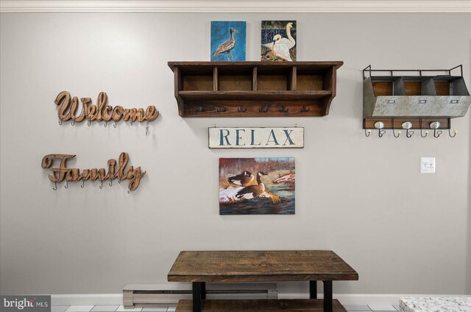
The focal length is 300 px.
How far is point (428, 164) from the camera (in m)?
2.510
